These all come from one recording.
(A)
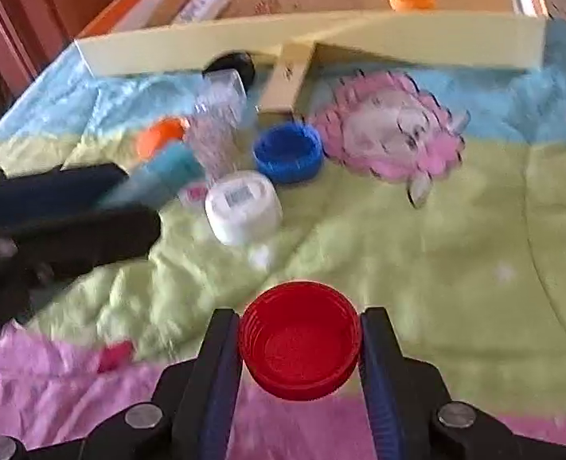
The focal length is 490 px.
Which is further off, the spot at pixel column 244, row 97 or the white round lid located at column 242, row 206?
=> spot at pixel column 244, row 97
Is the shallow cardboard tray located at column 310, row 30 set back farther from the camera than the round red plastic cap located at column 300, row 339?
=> Yes
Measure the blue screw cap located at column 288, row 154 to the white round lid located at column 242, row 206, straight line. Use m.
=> 0.043
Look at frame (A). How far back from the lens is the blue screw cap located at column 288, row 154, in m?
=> 0.224
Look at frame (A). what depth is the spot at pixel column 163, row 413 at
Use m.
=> 0.083
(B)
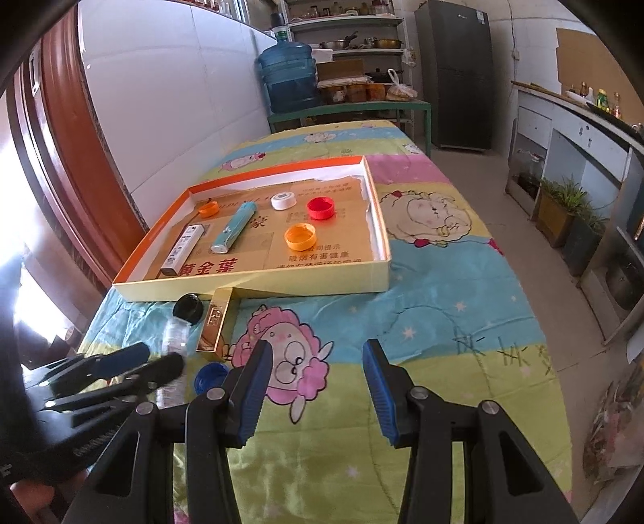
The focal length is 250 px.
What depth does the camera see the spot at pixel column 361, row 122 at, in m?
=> 0.649
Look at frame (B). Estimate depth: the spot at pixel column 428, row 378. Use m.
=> 0.140
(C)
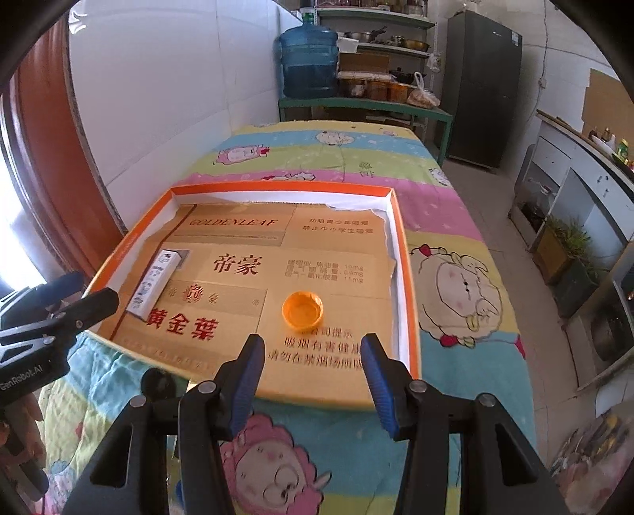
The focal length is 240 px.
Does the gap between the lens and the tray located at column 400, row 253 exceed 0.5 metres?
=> No
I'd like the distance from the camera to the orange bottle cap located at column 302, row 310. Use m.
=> 0.185
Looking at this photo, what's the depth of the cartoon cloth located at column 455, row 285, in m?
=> 0.207
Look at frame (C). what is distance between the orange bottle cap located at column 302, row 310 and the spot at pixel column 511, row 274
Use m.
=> 1.186
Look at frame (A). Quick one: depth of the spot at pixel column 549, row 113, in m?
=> 0.209
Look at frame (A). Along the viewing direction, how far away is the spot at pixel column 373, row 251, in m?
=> 0.182
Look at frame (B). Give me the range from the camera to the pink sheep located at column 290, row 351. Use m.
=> 0.170
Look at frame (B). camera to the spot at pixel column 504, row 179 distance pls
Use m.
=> 1.341
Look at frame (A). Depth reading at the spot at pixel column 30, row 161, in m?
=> 0.277
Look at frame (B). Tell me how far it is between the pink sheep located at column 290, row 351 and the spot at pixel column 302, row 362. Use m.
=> 0.012
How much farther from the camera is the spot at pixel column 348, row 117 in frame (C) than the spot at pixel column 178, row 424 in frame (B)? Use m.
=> 1.484
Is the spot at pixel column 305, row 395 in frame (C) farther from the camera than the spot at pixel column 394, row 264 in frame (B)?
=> No
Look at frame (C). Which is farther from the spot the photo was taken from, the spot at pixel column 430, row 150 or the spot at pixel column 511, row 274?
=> spot at pixel column 430, row 150
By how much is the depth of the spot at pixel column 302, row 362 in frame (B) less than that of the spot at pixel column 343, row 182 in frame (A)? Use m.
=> 0.045
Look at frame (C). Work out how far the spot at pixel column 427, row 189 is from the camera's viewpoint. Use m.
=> 0.327
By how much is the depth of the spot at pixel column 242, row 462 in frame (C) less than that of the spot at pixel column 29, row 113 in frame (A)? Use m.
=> 0.204
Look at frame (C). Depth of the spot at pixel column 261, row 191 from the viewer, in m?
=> 0.282
